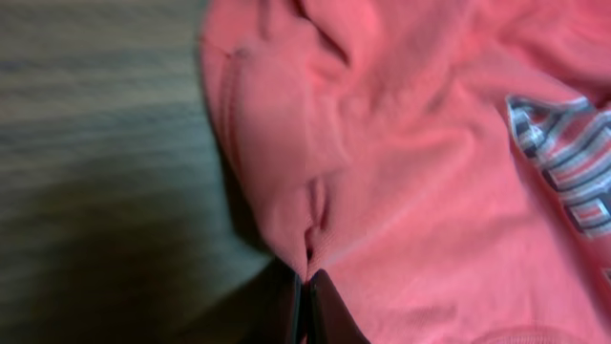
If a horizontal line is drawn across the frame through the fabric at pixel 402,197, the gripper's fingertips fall below it.
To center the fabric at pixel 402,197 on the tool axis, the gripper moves 3.7 cm to the right and 1.3 cm up.
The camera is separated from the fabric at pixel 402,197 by 11.7 cm.
